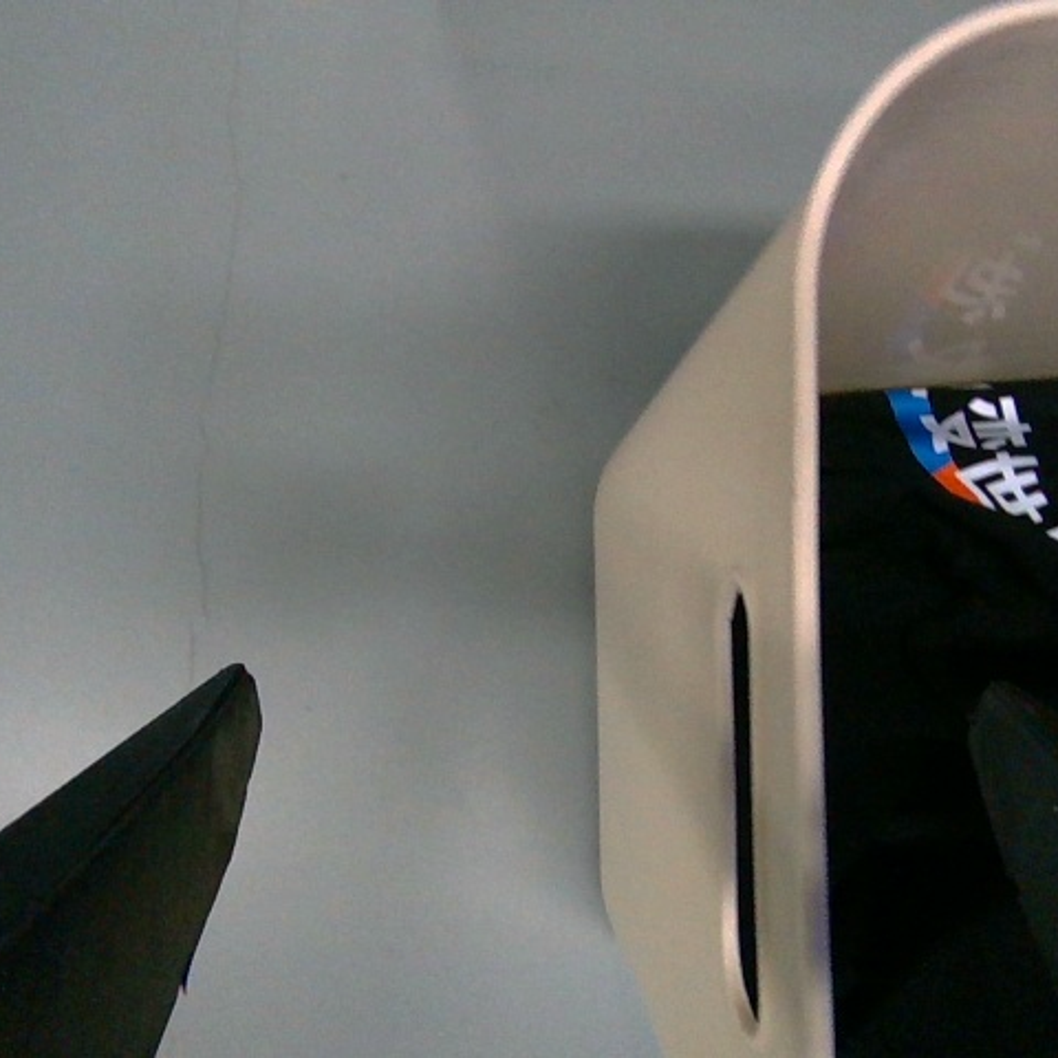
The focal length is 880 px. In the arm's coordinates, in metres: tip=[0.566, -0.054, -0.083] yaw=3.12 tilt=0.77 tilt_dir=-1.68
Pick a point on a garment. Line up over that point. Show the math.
Garment: pixel (926, 616)
Where the gripper would land: (493, 741)
Offset right in the image ~ 0.145 m
Offset up in the image ~ 0.043 m
Image right, in the arm's axes = (cos(yaw), sin(yaw)) = (cos(3.12), sin(3.12)) = (-1.000, 0.022)
Image up, in the arm's axes = (-sin(yaw), cos(yaw)) = (-0.022, -1.000)
Move = offset right * image right + offset up * image up = 0.145 * (-1.000, 0.022) + 0.043 * (-0.022, -1.000) = (-0.146, -0.040) m
Goal = tip + move = (0.566, -0.054) + (-0.146, -0.040) = (0.420, -0.094) m
Distance to move = sqrt((-0.146)**2 + (-0.040)**2) = 0.151 m
Already lined up (within 0.02 m)? 0.151 >= 0.02, so no
